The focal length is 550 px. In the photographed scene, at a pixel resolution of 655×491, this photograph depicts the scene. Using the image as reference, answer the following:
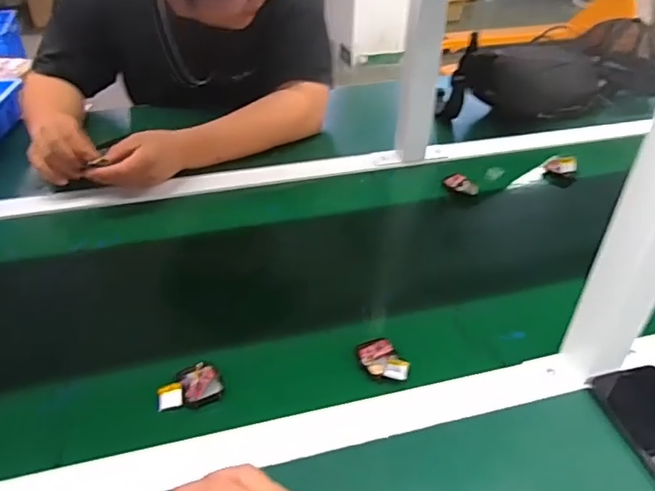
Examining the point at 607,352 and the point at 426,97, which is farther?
the point at 426,97

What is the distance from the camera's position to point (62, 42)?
2.830ft

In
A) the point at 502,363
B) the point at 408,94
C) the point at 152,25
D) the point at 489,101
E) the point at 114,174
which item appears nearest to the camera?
the point at 502,363

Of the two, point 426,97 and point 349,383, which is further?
point 426,97

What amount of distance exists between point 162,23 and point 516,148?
590mm

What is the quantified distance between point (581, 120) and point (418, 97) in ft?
1.281

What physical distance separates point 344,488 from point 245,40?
2.338 feet

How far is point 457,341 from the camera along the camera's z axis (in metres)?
0.549

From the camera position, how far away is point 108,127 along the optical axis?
36.56 inches

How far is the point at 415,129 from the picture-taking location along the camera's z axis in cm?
80.4

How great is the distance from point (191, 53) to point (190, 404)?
637 mm

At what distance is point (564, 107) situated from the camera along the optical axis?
0.963m

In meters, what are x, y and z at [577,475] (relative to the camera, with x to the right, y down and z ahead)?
(0.201, 0.185, 0.447)

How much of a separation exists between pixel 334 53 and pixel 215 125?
215.2 centimetres

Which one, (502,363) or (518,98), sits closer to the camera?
(502,363)

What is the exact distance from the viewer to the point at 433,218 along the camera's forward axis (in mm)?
967

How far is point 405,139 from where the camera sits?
813 millimetres

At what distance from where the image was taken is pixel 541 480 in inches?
17.71

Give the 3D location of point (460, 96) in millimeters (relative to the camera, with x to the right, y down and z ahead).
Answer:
(218, -245, 900)

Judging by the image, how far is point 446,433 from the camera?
0.478 m

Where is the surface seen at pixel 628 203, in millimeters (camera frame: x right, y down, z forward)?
(233, -33, 428)

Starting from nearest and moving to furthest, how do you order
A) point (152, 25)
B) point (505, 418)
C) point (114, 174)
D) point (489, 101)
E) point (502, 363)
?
point (505, 418), point (502, 363), point (114, 174), point (152, 25), point (489, 101)

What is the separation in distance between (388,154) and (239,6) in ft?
0.993
